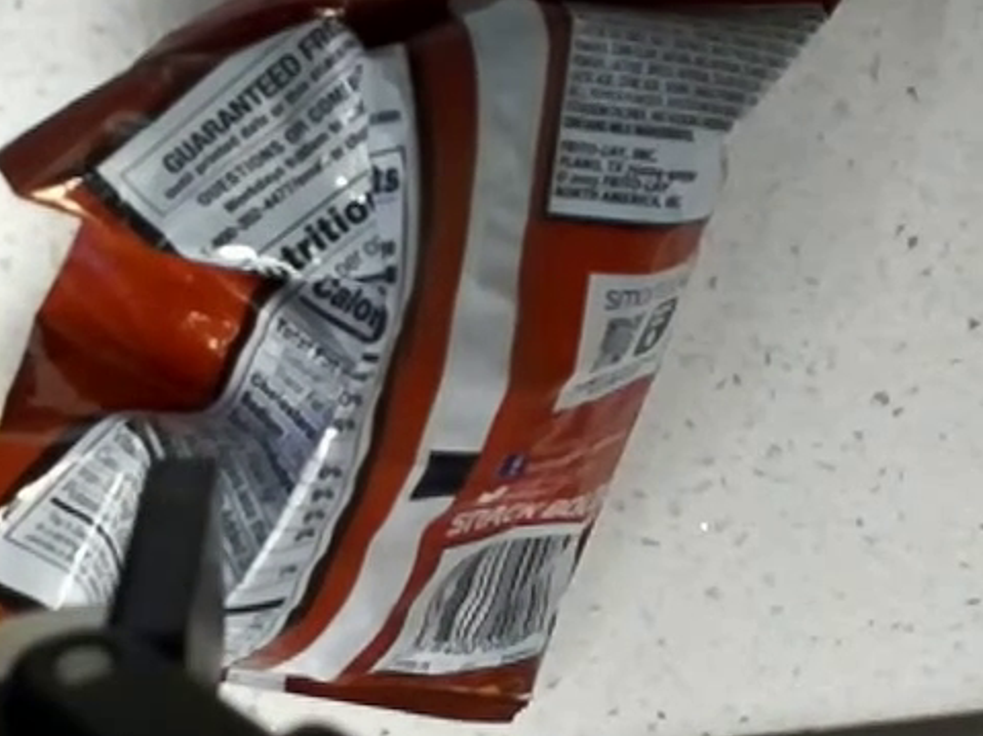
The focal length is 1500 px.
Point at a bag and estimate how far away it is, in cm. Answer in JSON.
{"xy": [454, 318], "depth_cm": 21.7}
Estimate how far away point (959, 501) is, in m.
0.295
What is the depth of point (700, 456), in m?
0.288
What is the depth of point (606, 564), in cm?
29.5
